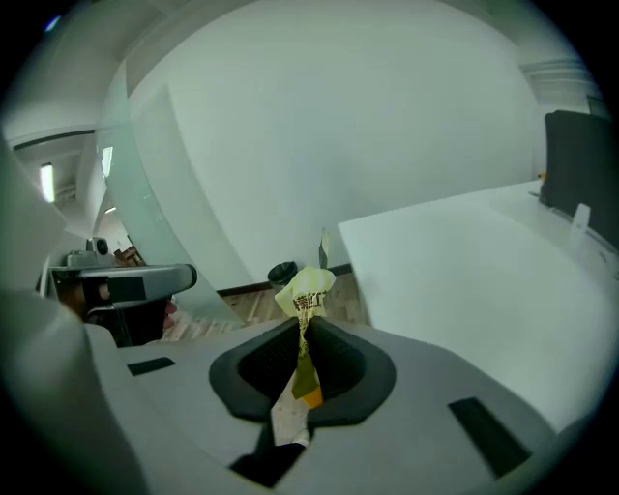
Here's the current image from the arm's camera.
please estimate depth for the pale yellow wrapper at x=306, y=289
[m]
Around 0.113 m.

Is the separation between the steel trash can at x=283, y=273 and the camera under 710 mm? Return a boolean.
false

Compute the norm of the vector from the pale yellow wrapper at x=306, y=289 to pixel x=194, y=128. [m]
1.432 m

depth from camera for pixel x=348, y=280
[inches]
48.2 in, roughly.

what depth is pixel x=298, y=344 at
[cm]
The depth is 9.7 cm.

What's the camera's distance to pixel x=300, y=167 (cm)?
90.9 cm from the camera.

